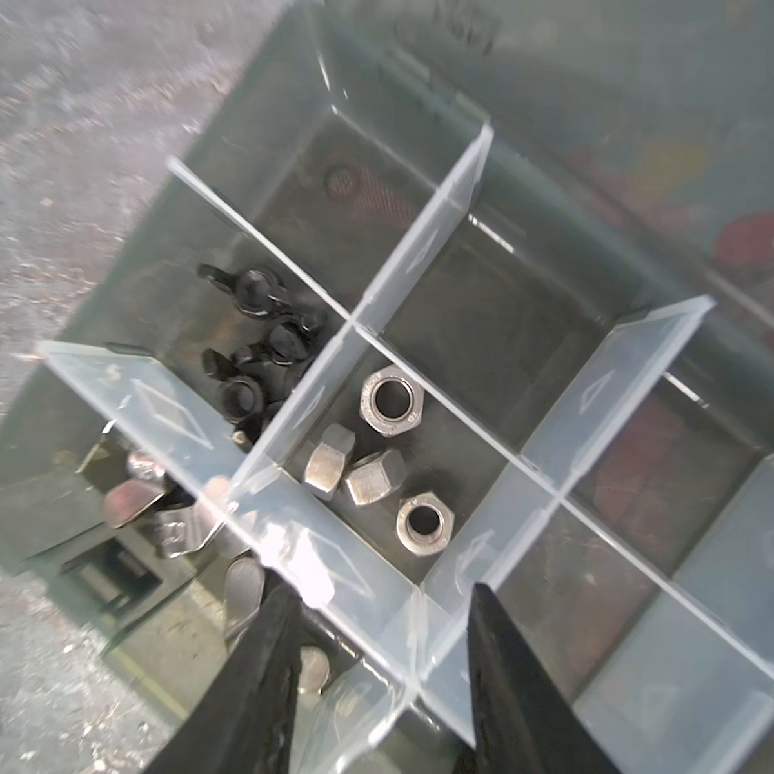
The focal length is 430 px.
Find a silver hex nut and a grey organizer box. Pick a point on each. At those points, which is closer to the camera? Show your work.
Silver hex nut: at (375, 479), depth ~ 15.5 cm
Grey organizer box: at (680, 702), depth ~ 13.3 cm
Compare the depths: 13.3 < 15.5
Closer: grey organizer box
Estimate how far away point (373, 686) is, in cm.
14.2
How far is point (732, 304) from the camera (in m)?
0.17
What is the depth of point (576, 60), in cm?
17.4
